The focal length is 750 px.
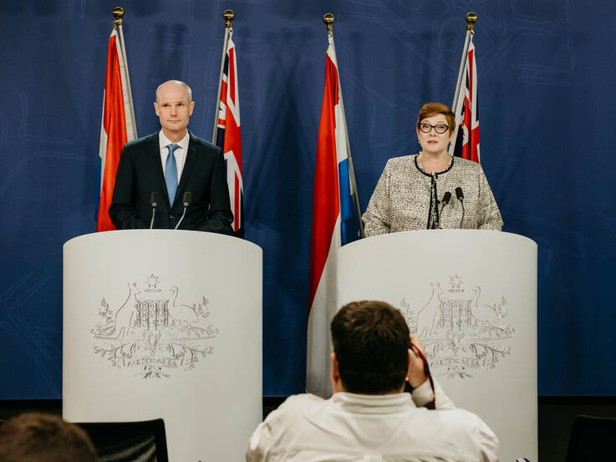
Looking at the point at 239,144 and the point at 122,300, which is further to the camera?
the point at 239,144

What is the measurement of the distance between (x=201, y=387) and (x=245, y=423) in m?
0.29

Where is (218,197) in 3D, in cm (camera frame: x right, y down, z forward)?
(-46, -17, 383)

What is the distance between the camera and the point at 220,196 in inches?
151

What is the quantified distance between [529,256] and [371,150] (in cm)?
202

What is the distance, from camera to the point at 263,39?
5208 mm

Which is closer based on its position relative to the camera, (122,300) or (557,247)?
(122,300)

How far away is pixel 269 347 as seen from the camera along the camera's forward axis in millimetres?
5041

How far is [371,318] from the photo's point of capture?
1610 millimetres

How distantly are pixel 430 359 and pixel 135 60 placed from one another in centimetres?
315

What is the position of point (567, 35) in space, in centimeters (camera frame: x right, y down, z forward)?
(178, -134, 518)

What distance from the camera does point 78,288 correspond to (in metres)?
3.16

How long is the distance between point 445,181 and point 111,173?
207cm

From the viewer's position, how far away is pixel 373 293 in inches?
130

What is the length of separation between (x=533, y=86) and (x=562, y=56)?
0.29 m

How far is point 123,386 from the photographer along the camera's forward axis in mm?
3008

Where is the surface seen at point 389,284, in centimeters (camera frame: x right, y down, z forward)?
(35, 23, 324)

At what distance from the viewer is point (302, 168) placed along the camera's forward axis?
17.0 feet

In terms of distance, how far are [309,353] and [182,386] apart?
59.5 inches

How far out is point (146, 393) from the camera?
301cm
